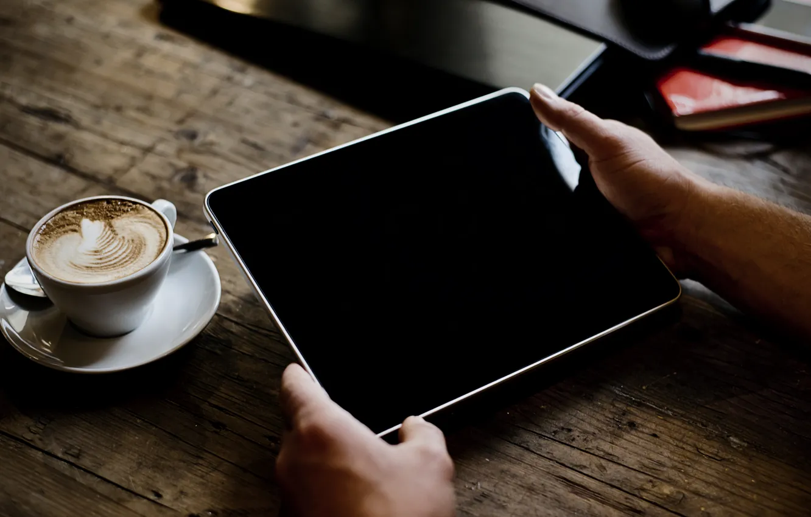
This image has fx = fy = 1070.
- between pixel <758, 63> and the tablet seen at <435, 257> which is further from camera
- Pixel <758, 63>.
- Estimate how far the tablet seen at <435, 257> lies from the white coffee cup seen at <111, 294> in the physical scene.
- Around 20.6 centimeters.
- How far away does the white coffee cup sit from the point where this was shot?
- Around 65.8 centimeters.
